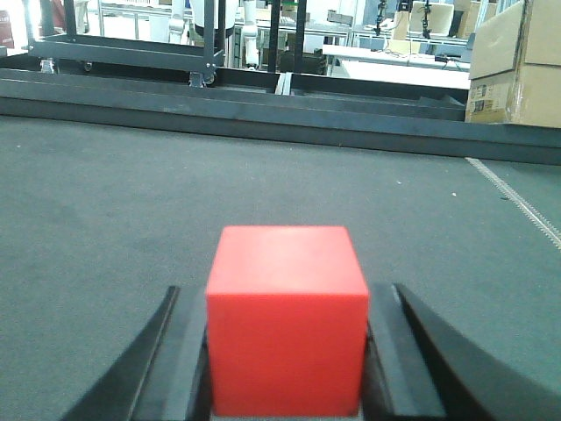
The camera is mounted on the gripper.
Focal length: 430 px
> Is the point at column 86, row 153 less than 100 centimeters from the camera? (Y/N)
Y.
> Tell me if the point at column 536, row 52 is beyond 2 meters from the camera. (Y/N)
N.
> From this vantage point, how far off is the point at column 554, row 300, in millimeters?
516 millimeters, roughly.
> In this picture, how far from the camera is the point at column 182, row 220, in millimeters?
617 millimeters or so.
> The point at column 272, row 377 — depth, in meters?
Approximately 0.095 meters.
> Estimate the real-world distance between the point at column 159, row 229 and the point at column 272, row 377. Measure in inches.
20.5 inches or so.
